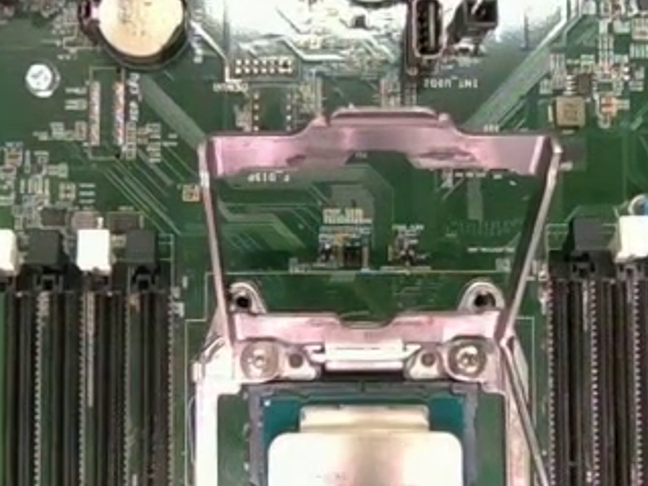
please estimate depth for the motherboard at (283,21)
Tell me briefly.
Approximately 0.188 meters.
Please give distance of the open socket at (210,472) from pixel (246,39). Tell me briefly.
It's about 0.100 meters.
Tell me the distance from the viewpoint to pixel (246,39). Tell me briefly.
Roughly 0.188 meters from the viewpoint.
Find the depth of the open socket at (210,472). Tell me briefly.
Depth: 0.184 meters.
